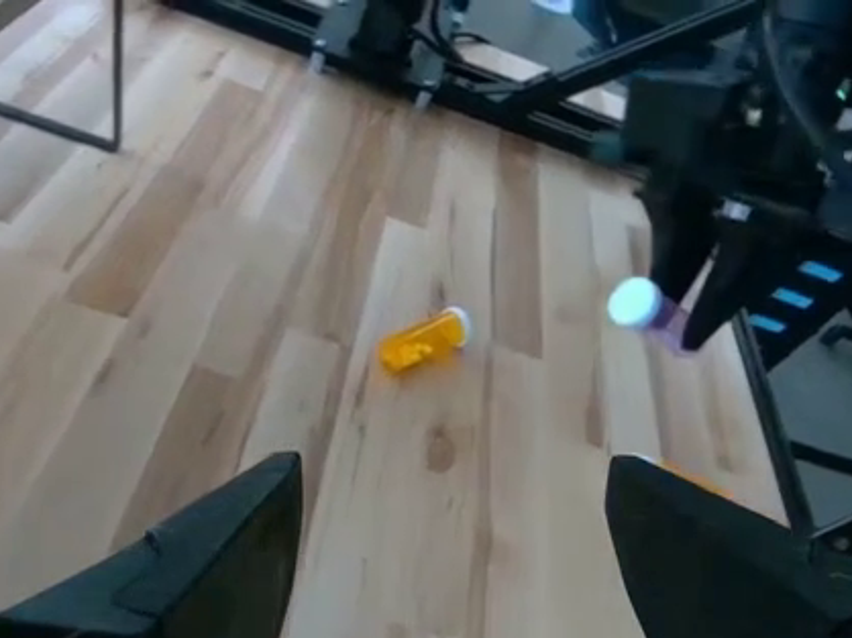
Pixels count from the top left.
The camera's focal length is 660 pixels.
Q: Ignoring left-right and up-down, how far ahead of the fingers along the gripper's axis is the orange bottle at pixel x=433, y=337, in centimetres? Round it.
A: The orange bottle at pixel x=433, y=337: 32 centimetres.
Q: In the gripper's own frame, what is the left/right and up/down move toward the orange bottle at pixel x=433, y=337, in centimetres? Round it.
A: Shift 1 centimetre to the right and 7 centimetres down.
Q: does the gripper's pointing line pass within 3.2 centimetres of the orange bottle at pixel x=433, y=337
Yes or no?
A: No
